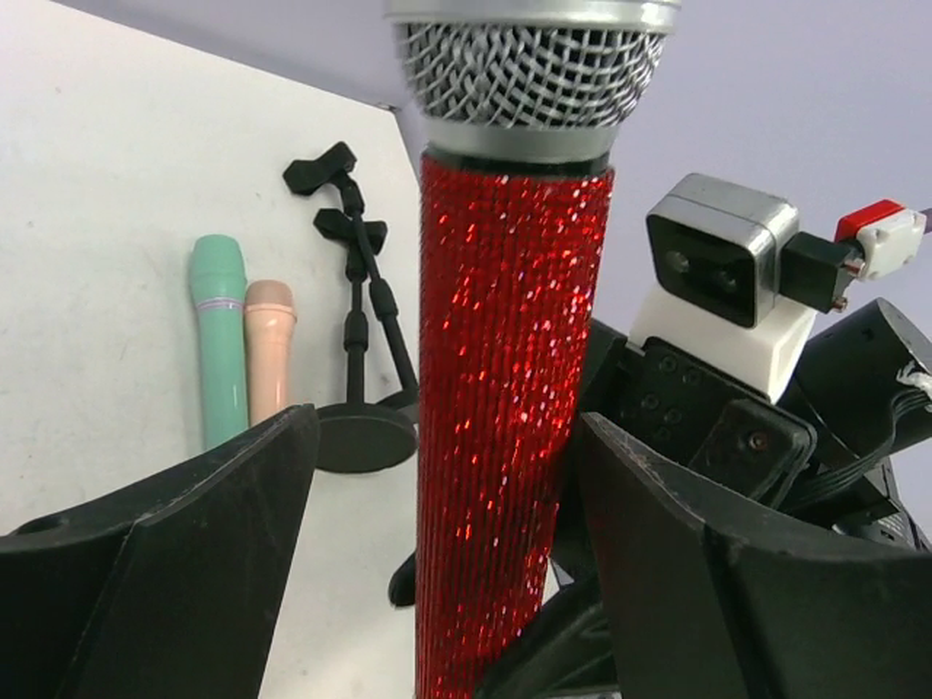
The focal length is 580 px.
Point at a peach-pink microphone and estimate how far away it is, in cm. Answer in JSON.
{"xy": [270, 302], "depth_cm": 49.9}
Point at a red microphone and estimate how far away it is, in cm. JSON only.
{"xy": [526, 88], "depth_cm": 9.1}
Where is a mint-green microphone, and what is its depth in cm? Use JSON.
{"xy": [219, 268], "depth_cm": 47.8}
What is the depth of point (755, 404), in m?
0.183
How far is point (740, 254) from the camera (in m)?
0.174
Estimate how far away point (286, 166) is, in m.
0.630
